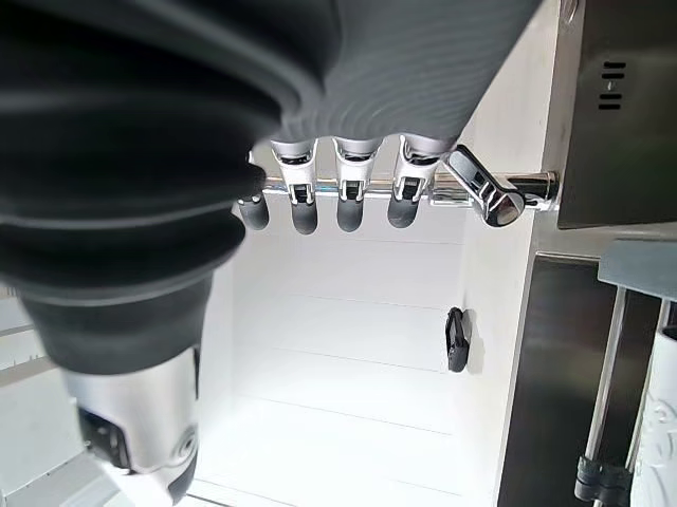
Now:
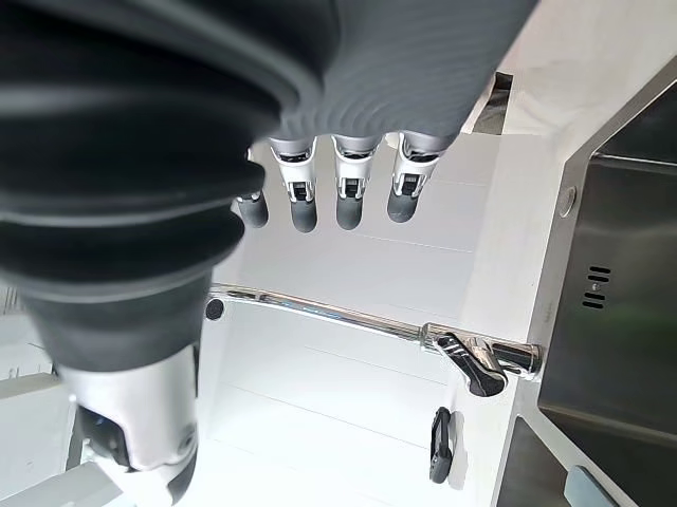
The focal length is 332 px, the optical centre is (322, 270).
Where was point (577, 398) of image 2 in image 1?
[599, 212]
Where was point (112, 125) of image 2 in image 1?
on the gripper
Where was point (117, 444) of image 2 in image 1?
on the gripper
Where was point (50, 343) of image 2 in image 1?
on the gripper
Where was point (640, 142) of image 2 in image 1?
out of view
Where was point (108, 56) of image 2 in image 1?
on the gripper
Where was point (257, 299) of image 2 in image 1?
hidden
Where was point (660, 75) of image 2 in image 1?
out of view
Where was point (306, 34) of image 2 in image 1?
on the gripper
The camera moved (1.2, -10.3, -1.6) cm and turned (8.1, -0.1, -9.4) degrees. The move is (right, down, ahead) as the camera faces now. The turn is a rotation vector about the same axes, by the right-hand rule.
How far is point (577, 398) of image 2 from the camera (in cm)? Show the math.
Same point in image 1: (599, 212)
Lens distortion: small
Corrected for the turn = (599, 212) rotated by (-8.1, 0.1, 9.4) degrees = (601, 305)
Parallax in y = 305 − 398 = -93 px
Pixels from centre = 305 − 270 = 35 px
Depth = (focal length × move down − pixels from centre × move ahead) ÷ parallax = (332 × (-10.3) − 35 × (-1.6)) ÷ (-93) = (-3419.6 − (-56)) ÷ (-93) = -3363.6 ÷ (-93) = 36.2 cm
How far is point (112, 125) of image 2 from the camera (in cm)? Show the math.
Same point in image 1: it moves with the camera, so can't triangulate
Depth ≈ 4.3 cm
